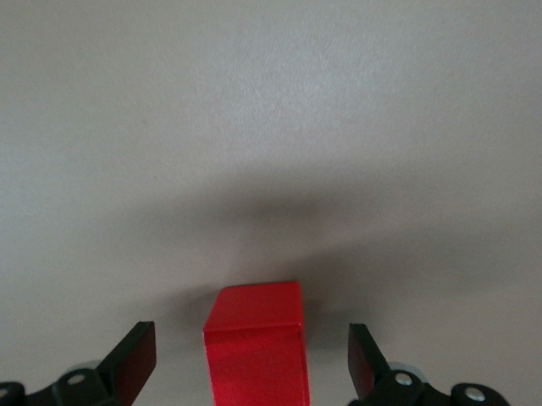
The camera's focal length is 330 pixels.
[request] Depth of the red block at <256, 342> from the viewer in millimetres? No need to be exact.
[reply] About 147 mm.
